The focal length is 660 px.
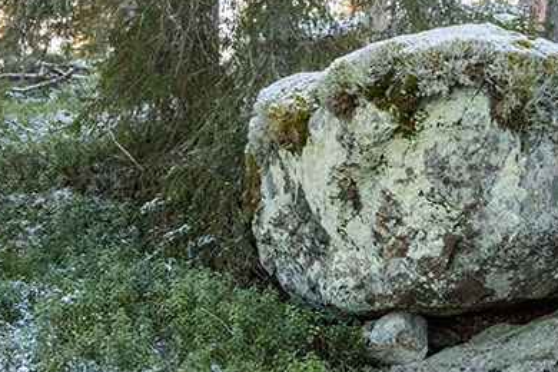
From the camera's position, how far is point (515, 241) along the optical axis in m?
4.75

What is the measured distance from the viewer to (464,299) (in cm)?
508

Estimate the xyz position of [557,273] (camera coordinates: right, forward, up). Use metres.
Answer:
(2.12, 4.88, -0.67)

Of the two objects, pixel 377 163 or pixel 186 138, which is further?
pixel 186 138

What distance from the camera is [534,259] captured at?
482cm

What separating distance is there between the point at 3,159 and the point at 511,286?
20.3 feet

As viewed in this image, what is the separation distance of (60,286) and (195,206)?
1.38 meters

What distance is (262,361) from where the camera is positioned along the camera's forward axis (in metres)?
5.17

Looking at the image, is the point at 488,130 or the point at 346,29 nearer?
the point at 488,130

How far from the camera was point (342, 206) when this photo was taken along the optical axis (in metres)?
5.28

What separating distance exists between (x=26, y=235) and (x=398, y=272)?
13.5ft

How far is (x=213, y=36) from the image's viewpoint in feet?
23.2

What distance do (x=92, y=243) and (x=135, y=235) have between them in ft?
1.34

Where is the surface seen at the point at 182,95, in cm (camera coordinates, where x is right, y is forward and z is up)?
(-103, 740, 101)

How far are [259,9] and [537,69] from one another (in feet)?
10.3

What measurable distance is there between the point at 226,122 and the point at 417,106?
2286mm

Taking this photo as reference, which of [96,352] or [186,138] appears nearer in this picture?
[96,352]

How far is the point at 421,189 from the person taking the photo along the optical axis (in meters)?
4.91

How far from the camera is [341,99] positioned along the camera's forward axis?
5.23m

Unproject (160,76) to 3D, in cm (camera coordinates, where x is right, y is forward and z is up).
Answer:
(-122, 718, 118)

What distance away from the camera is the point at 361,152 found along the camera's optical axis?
5.12 metres
